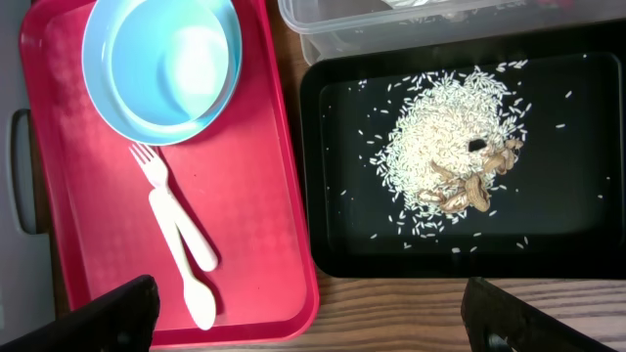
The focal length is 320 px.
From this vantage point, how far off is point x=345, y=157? I'd estimate 30.3 centimeters.
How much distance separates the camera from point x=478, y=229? Roughly 28.0 centimeters.
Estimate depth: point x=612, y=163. It's about 25.5 centimeters away.
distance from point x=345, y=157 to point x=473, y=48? Best guess: 13.9 centimeters.
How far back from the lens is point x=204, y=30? The depth is 32.0 centimeters.
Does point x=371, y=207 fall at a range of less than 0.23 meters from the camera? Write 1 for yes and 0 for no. 0
